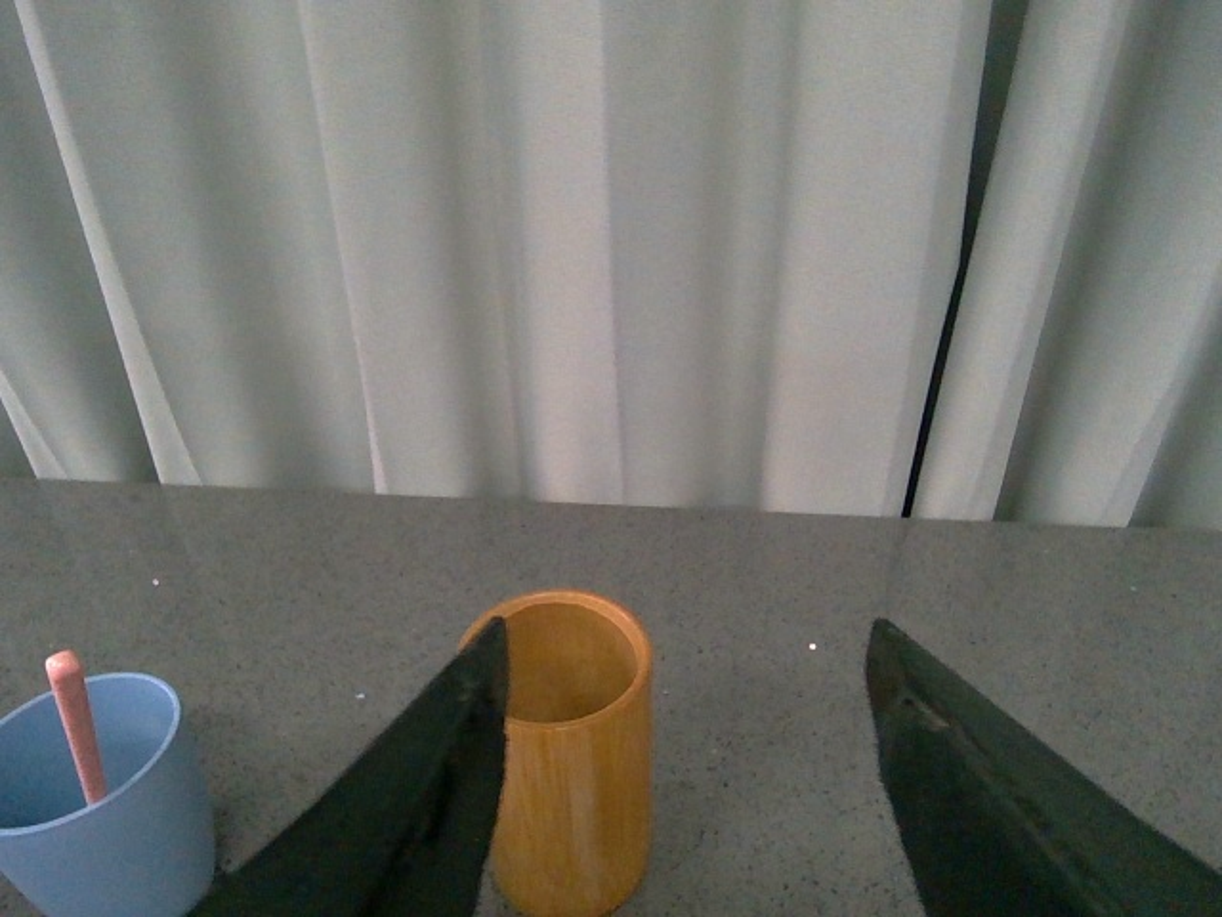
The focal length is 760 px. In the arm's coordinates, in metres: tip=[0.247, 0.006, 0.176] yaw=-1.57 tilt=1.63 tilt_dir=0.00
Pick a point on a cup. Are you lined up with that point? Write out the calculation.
Cup: at (128, 854)
Going straight down, the gripper lands: below the image
Offset right in the image: about -0.200 m
Offset up in the image: about 0.114 m
Image right, in the arm's axes = (cos(yaw), sin(yaw)) = (cos(-1.57), sin(-1.57)) = (0.001, -1.000)
Image up, in the arm's axes = (-sin(yaw), cos(yaw)) = (1.000, 0.001)
Move = offset right * image right + offset up * image up = -0.200 * (0.001, -1.000) + 0.114 * (1.000, 0.001) = (0.114, 0.200) m
Goal = tip + move = (0.247, 0.006) + (0.114, 0.200) = (0.361, 0.206) m
Length of the move = sqrt(0.114^2 + 0.200^2) = 0.230 m
Lined up (within 0.02 m)? 0.230 >= 0.02, so no
